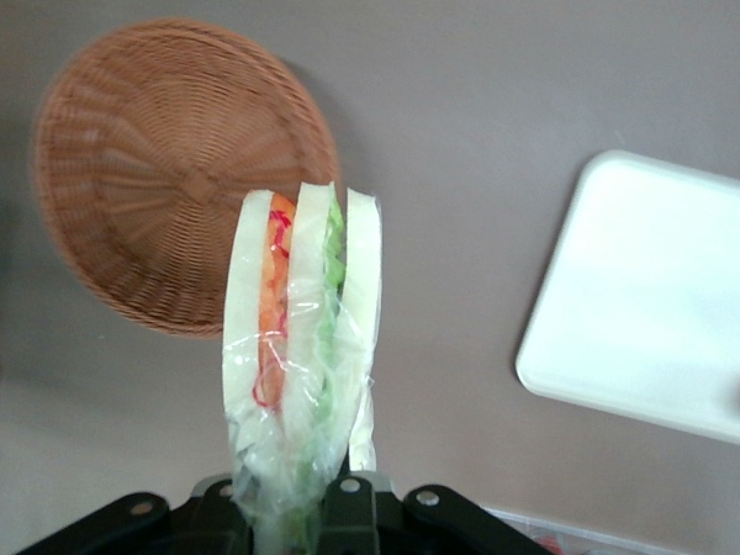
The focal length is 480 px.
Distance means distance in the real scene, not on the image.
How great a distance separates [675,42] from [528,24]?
13.9cm

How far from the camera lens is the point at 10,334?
1.836 ft

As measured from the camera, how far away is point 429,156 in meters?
0.487

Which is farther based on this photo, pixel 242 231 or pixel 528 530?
pixel 528 530

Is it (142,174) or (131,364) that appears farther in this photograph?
(131,364)

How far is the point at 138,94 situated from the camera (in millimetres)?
469

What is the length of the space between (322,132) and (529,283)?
0.884ft

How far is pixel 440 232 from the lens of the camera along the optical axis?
1.665 ft

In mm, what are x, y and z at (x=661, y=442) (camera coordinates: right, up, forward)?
(346, -195, 560)

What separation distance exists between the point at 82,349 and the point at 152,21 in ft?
1.224

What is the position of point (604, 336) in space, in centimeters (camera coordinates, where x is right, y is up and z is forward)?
(26.0, -6.5, 52.7)

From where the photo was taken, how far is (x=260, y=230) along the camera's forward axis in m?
0.150

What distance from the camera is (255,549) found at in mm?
112

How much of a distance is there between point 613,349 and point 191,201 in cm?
48.6

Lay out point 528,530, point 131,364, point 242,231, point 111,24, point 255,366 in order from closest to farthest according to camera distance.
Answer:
point 255,366 → point 242,231 → point 111,24 → point 131,364 → point 528,530

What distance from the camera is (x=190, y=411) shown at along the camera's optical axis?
576mm

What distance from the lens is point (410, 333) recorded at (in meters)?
0.538

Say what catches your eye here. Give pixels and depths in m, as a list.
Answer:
- basket [157, 180]: 0.495 m
- sandwich [302, 339]: 0.134 m
